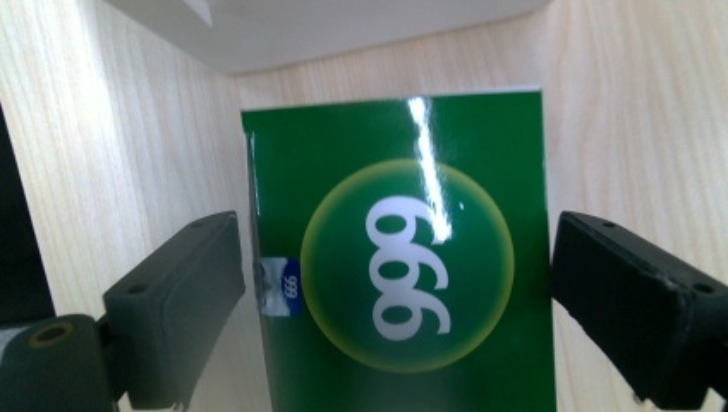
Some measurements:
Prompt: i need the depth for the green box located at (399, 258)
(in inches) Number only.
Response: 3.7

